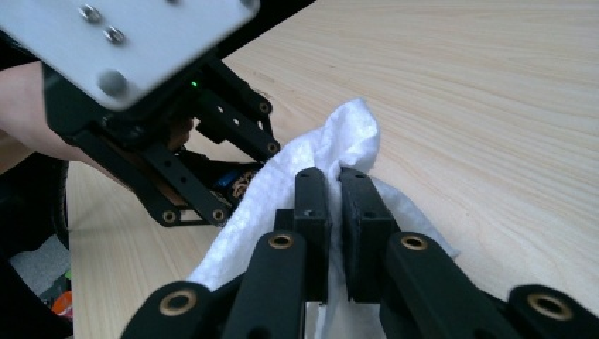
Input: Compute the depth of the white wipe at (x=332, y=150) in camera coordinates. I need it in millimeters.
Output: 99 mm, roughly.
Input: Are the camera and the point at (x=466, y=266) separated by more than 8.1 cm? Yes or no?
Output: yes
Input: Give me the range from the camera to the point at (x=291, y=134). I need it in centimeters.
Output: I'd estimate 30.5 cm.
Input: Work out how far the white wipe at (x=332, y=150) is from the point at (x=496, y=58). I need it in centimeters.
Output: My estimate is 27.0 cm.
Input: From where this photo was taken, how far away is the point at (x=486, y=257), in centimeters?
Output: Its depth is about 16.8 cm.
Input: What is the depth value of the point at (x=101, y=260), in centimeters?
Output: The depth is 27.0 cm.
